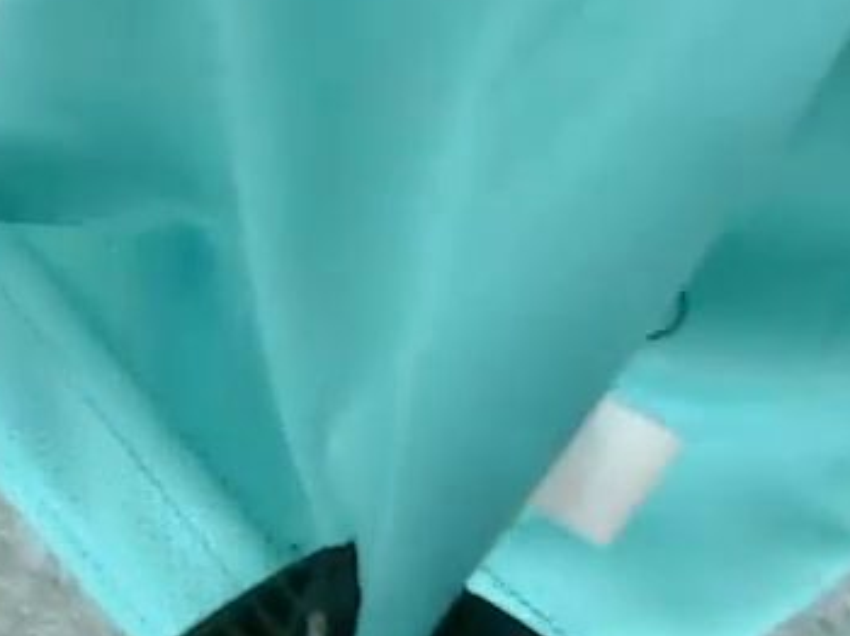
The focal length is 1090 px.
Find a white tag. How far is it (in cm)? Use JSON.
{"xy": [622, 450], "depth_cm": 16.9}
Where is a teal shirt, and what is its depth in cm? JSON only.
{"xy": [365, 115], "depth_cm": 15.1}
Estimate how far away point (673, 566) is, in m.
0.173
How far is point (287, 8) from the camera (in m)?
0.148
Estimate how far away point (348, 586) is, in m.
0.128
